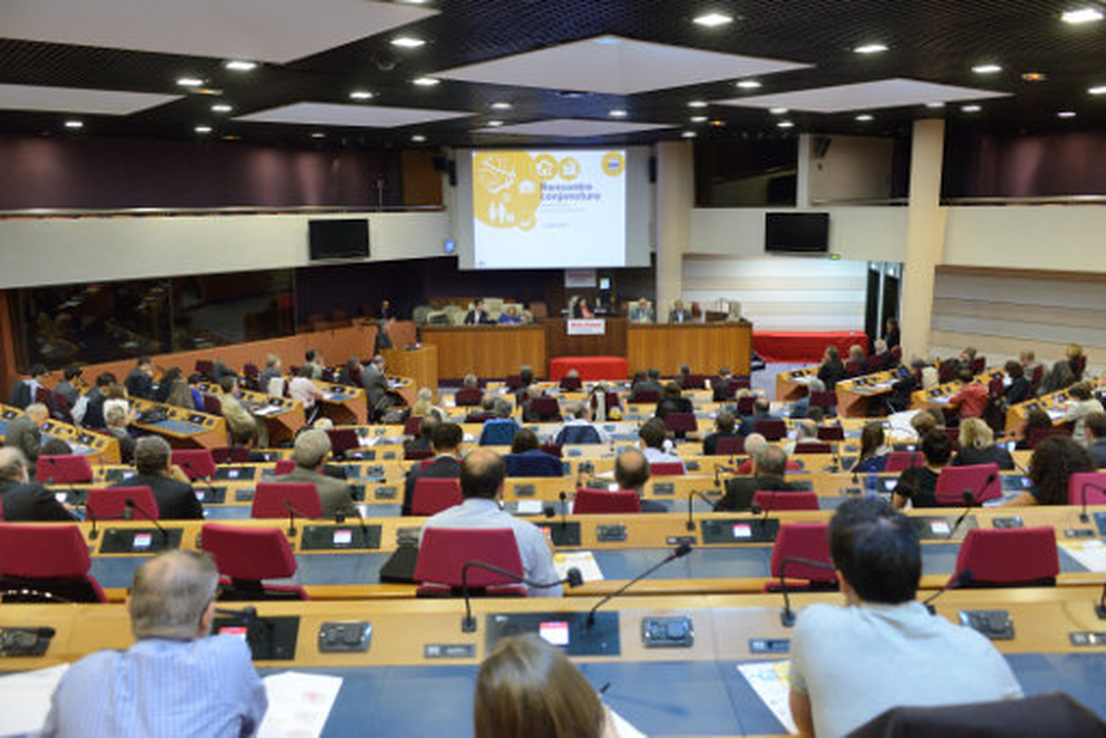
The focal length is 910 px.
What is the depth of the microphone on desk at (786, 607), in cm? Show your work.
Endpoints: (790, 557), (790, 627)
Real size ≈ 22.5 cm
Apparent size = 627 - 557 = 70 px
Distance from the camera = focal length * real size / apparent size = 910 * 22.5 / 70 = 292.5 cm
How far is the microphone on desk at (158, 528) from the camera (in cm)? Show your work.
Endpoints: (125, 500), (168, 541)
Real size ≈ 30.4 cm
Apparent size = sqrt((168 - 125)^2 + (541 - 500)^2) = 59 px
Distance from the camera = focal length * real size / apparent size = 910 * 30.4 / 59 = 468.9 cm
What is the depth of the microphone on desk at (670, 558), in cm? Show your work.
Endpoints: (584, 622), (691, 542)
Real size ≈ 42.7 cm
Apparent size = sqrt((691 - 584)^2 + (622 - 542)^2) = 134 px
Distance from the camera = focal length * real size / apparent size = 910 * 42.7 / 134 = 290.0 cm
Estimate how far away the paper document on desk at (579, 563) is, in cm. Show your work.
Endpoints: (555, 566), (599, 566)
Real size ≈ 20.4 cm
Apparent size = 599 - 555 = 44 px
Distance from the camera = focal length * real size / apparent size = 910 * 20.4 / 44 = 421.9 cm
